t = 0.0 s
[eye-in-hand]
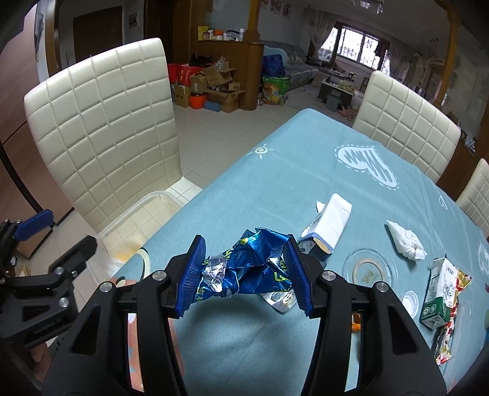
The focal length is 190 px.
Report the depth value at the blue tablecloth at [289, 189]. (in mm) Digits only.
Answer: 264
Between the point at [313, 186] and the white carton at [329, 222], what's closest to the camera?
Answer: white carton at [329, 222]
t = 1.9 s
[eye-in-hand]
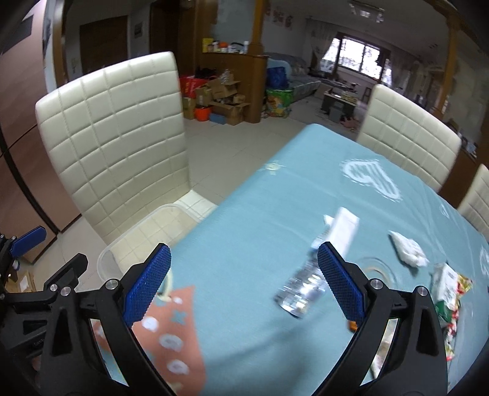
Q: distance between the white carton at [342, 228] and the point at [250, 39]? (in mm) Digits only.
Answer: 2576
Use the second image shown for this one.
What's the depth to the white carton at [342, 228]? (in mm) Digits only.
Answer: 216
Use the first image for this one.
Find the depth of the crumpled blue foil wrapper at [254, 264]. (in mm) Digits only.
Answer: 96
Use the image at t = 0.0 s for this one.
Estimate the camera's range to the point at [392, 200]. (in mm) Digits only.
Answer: 272
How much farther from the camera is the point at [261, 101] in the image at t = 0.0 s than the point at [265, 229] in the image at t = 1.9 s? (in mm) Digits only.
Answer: 2047
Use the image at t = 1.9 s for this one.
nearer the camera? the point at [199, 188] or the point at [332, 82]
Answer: point at [199, 188]
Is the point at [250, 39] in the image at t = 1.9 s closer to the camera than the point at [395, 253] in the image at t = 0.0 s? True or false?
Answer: False.
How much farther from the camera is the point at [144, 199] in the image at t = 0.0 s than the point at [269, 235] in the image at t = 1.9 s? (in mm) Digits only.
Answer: 173
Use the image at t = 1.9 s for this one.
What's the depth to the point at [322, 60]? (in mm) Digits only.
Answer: 4111
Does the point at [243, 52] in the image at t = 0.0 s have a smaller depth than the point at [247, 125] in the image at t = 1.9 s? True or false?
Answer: True.
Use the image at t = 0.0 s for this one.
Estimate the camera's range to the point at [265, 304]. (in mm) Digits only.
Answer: 159
